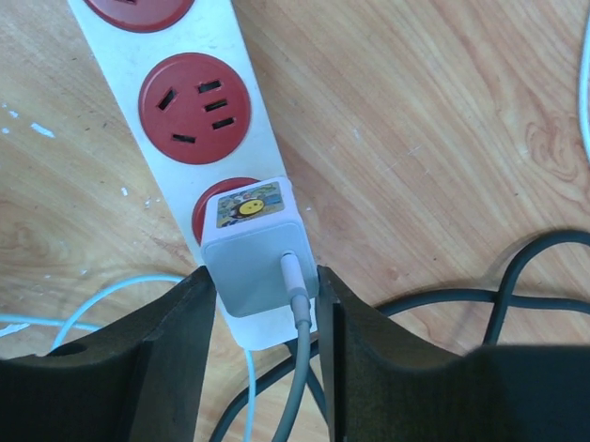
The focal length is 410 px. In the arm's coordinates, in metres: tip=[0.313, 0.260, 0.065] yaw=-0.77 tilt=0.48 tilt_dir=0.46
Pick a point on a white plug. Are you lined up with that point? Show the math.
White plug: at (254, 249)
Going straight down, the gripper lands at: (264, 276)
Gap right in the image ≈ -0.005 m
Gap up in the image ≈ 0.022 m
Image right, in the arm's axes = (cos(yaw), sin(yaw)) = (cos(-0.77), sin(-0.77)) = (0.718, -0.696)
Image up, in the arm's axes = (-sin(yaw), cos(yaw)) = (0.696, 0.718)
Move = gap right * image right + gap up * image up = -0.005 * (0.718, -0.696) + 0.022 * (0.696, 0.718) = (0.012, 0.019) m
Goal = tip + move = (0.313, 0.260) + (0.012, 0.019) = (0.325, 0.279) m
Distance to move = sqrt(0.012^2 + 0.019^2) = 0.022 m
Lined up (within 0.02 m)? 0.022 >= 0.02, so no
